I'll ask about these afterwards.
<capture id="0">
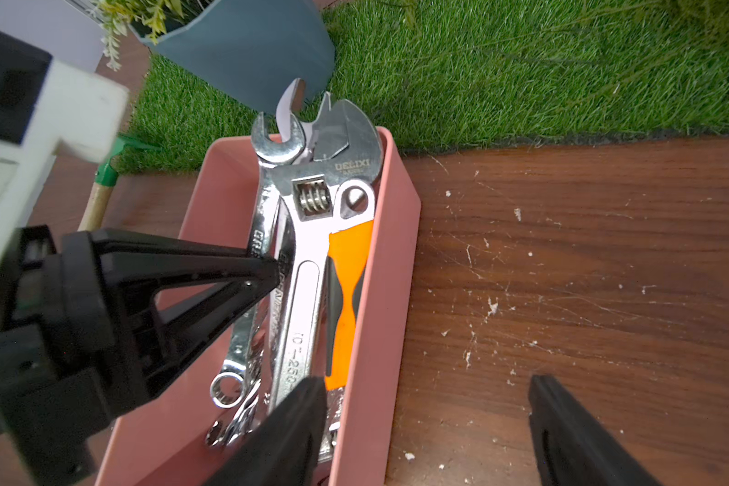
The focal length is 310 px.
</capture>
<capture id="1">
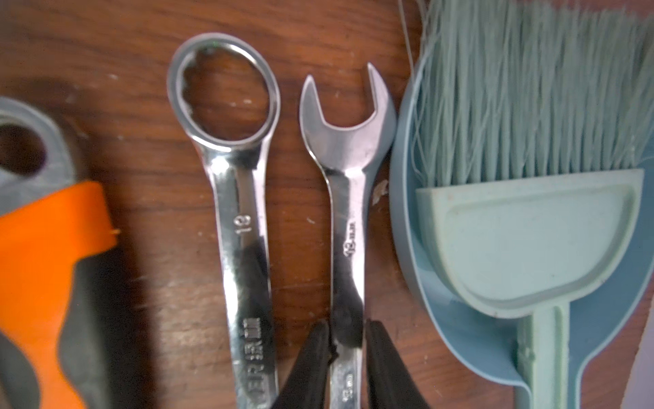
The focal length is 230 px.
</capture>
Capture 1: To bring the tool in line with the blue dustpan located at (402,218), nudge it right.
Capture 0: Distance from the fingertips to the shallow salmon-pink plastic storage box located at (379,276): 91 millimetres.
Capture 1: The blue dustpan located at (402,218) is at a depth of 84 millimetres.
